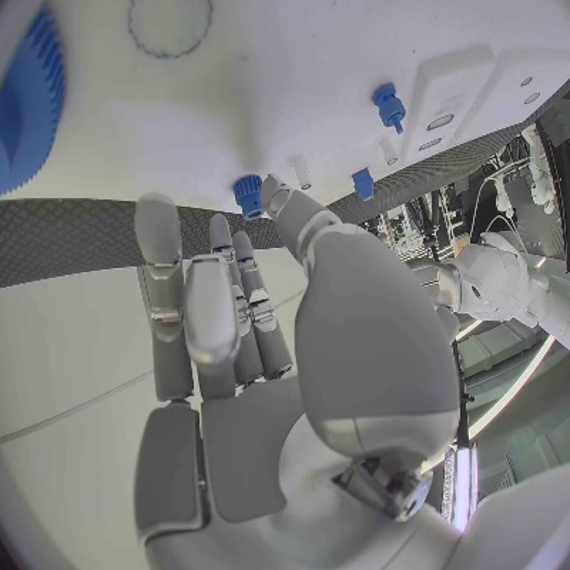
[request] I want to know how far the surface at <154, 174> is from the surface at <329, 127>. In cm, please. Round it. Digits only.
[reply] 10
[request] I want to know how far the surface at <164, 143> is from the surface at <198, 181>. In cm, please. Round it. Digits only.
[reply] 4
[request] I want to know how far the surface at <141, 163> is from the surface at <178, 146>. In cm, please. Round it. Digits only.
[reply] 2
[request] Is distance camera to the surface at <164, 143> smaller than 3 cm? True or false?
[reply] false
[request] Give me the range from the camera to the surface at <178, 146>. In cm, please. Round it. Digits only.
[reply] 7
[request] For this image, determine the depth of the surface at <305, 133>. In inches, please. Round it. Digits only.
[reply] 4
